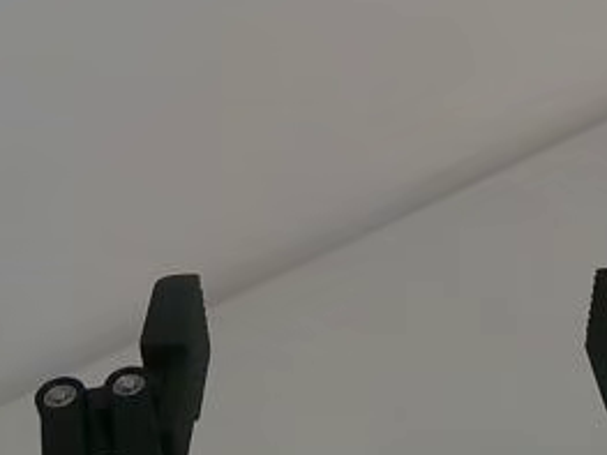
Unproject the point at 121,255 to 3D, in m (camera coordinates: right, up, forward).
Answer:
(-0.086, -0.013, 0.442)

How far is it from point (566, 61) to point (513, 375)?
0.21 m

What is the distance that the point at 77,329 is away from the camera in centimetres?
45.3

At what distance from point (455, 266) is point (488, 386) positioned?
0.283 feet

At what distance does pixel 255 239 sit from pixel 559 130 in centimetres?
19.2

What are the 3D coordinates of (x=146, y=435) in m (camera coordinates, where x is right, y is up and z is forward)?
(-0.023, -0.031, 0.140)

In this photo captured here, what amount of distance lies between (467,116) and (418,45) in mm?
57

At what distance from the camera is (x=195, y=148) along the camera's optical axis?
0.43m

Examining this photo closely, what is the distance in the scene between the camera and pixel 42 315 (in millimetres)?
442

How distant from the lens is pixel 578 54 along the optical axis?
1.644ft

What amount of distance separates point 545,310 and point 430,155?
12.9 centimetres

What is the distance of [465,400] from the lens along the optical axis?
14.38 inches

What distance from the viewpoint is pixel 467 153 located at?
1.644ft

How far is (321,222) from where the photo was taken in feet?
1.58

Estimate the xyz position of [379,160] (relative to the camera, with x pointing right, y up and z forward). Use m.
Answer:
(0.041, 0.036, 0.479)

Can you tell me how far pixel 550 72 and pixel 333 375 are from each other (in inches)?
8.59

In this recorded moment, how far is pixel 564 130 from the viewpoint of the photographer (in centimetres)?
52.1

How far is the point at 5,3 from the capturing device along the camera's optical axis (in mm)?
364
